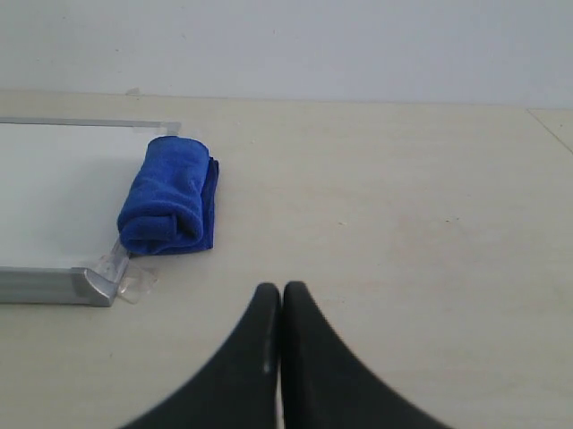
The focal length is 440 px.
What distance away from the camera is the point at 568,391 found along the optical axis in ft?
0.96

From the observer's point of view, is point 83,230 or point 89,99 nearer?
point 83,230

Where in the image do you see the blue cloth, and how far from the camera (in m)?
(168, 196), 0.387 m

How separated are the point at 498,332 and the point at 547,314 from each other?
0.05 m

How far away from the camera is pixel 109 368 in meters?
0.30

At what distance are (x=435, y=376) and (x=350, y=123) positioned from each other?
383 millimetres

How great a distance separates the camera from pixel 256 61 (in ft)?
2.03

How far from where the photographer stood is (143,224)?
0.36m

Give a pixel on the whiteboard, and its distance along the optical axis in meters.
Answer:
(54, 191), 0.455 meters

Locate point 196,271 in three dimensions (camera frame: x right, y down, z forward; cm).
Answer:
(-7.5, 6.3, 37.2)

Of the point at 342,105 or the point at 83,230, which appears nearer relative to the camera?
the point at 83,230

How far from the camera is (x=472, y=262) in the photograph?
390 millimetres

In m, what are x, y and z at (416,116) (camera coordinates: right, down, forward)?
(0.188, -0.115, 0.632)

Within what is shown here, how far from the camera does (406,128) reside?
60.2 cm

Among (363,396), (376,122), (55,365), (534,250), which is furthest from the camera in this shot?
(376,122)

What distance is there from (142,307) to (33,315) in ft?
0.26

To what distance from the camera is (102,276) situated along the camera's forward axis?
0.34 m

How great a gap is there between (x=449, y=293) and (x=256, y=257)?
0.535 ft

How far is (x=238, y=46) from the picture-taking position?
0.61 metres
